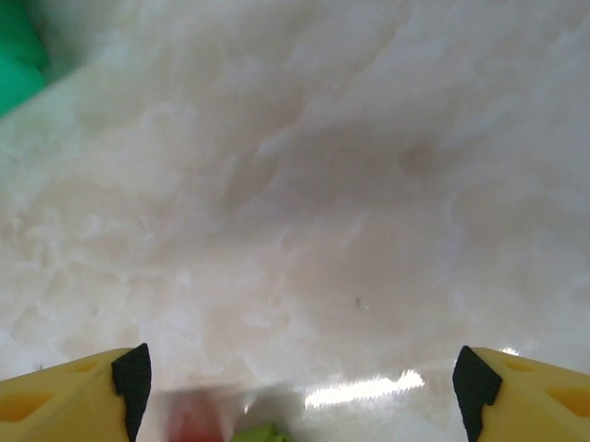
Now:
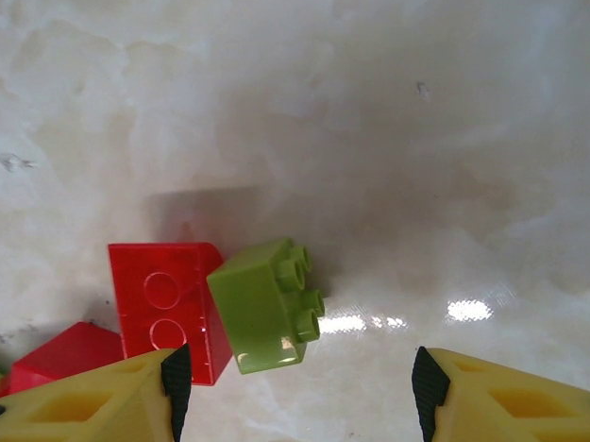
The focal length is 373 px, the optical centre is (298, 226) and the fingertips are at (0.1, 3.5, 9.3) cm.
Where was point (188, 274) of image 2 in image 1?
out of view
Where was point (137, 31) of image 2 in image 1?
[136, 268]
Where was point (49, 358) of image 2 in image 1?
out of view
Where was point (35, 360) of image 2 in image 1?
out of view
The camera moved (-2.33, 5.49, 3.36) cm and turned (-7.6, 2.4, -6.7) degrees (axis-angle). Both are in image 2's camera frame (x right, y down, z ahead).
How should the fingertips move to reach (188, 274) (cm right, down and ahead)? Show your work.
In image 1: out of view, so can't triangulate
Depth by eye ≈ 11.4 cm
Right of the camera = (x - centre x) · depth / focal length = (188 - 298) · 11.4 / 373 = -3.4 cm
Down from the camera = (y - centre y) · depth / focal length = (274 - 226) · 11.4 / 373 = 1.5 cm
From the fingertips = (right, down, depth) - fingertips = (-3.4, 1.5, 11.4) - (0.1, 3.5, 9.3) = (-3.5, -2.0, 2.1) cm
Is that point where the fingertips would close? no
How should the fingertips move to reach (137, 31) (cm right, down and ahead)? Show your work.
In image 1: (136, 268)
Lens distortion: small
Without the rotation = (136, 268) rotated by (7.6, -2.4, 6.7) degrees = (117, 198)
Parallax in y = 198 - 31 = 167 px
Pixels from centre = 198 - 226 = -28 px
Depth = (focal length · move down - pixels from centre · move ahead) / parallax = (373 · 5.49 - (-28) · 3.36) / 167 = (2047.77 - (-94.08)) / 167 = 2141.85 / 167 = 12.8 cm
Right of the camera = (x - centre x) · depth / focal length = (137 - 298) · 12.8 / 373 = -5.5 cm
Down from the camera = (y - centre y) · depth / focal length = (31 - 226) · 12.8 / 373 = -6.7 cm
From the fingertips = (right, down, depth) - fingertips = (-5.5, -6.7, 12.8) - (0.1, 3.5, 9.3) = (-5.6, -10.2, 3.5) cm
Is that point where the fingertips would close? no
